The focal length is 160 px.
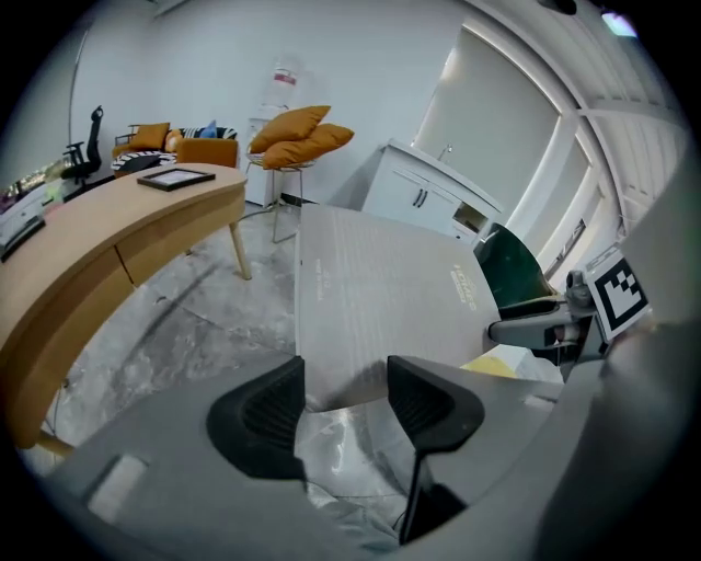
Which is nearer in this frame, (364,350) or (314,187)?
(364,350)

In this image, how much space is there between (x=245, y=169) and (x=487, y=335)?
1.794m

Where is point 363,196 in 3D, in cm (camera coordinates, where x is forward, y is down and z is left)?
(142.7, -76.8, -13.1)

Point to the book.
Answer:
[372,296]

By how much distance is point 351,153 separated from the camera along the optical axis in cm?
121.1

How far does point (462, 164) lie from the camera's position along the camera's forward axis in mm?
1187

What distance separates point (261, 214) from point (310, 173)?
0.581m

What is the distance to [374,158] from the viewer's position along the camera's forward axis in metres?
1.216

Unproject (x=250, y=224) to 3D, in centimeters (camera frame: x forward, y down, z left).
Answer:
(104.3, -39.8, 69.4)

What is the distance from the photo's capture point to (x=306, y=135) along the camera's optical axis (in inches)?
27.73

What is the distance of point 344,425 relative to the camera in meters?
0.410

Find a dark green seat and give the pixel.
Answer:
(509,268)

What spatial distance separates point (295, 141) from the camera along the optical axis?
0.705 m

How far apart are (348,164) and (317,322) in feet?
5.099

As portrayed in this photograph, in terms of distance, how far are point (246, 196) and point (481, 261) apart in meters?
2.303

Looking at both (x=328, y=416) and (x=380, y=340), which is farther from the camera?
(x=328, y=416)

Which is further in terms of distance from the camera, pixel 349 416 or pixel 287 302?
pixel 287 302

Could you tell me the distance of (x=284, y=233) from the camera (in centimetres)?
107.3

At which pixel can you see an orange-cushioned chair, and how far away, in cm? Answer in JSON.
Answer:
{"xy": [290, 136], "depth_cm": 68.3}

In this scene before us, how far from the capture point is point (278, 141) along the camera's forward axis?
0.711 meters
